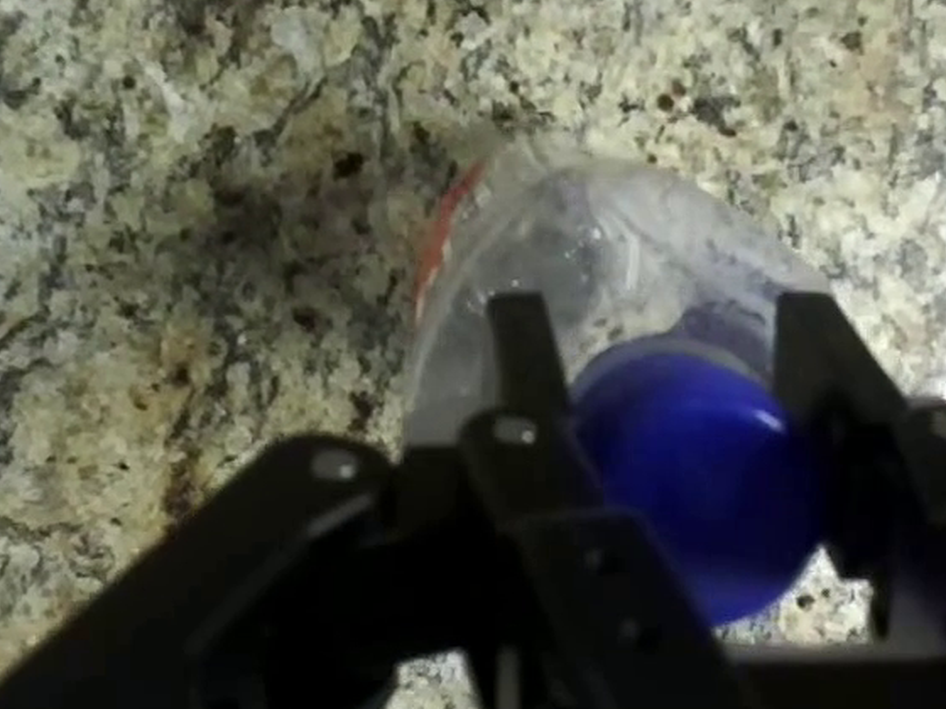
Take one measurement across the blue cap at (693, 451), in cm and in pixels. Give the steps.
Physical span ≈ 3.5 cm
Edge pixels: (610, 349), (796, 578)
Span in pixels = √((796 - 610)² + (578 - 349)²) = 295 px
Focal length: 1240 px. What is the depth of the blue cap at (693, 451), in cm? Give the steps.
Depth = focal length × physical span / span in pixels = 1240 × 3.5 / 295 = 14.7 cm
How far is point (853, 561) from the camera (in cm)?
14.0
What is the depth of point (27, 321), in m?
0.318
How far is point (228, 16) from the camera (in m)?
0.308
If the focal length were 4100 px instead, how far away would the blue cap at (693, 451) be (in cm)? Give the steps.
Depth = focal length × physical span / span in pixels = 4100 × 3.5 / 295 = 48.6 cm
